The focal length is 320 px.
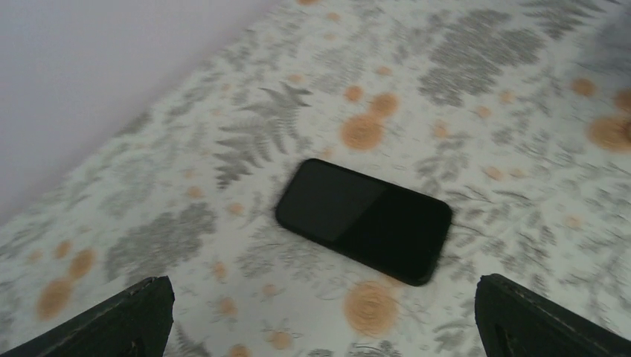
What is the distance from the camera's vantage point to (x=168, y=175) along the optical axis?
37.5 centimetres

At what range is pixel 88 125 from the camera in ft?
1.344

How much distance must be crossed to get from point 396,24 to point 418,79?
0.097 m

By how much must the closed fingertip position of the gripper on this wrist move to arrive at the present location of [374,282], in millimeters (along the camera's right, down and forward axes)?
(46, 53, 171)

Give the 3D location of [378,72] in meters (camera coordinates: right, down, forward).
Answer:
(0.071, -0.122, 0.373)

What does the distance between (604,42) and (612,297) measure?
25.4 centimetres

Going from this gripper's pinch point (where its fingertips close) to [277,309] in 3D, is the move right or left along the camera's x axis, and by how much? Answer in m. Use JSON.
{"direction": "left", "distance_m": 0.035}

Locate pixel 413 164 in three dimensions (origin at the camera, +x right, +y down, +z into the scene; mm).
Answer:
(92, -12, 308)

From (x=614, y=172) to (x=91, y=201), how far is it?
53.1 centimetres

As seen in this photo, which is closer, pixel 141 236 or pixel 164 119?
pixel 141 236

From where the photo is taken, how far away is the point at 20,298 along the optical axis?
0.342 meters

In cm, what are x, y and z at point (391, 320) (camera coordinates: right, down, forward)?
(5.8, 11.1, 24.9)

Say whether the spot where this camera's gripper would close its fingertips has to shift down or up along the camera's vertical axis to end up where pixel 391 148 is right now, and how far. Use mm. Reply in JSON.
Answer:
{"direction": "up", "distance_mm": 64}

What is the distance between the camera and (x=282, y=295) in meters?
0.279

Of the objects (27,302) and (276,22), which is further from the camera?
(276,22)

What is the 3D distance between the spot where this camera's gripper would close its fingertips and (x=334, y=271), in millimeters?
189

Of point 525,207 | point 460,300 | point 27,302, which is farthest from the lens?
point 27,302

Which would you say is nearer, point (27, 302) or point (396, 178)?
point (396, 178)

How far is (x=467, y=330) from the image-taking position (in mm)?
235

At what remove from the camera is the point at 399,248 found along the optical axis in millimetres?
264

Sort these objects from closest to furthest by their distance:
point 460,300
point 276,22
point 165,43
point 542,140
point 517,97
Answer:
point 460,300 → point 542,140 → point 517,97 → point 165,43 → point 276,22

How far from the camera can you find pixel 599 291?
0.227 metres

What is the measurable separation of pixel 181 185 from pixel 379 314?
25.1 cm

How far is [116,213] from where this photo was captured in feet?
1.202

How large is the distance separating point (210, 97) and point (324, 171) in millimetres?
207

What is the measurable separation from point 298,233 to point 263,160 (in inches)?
3.98

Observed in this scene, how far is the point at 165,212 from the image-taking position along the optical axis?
13.82 inches
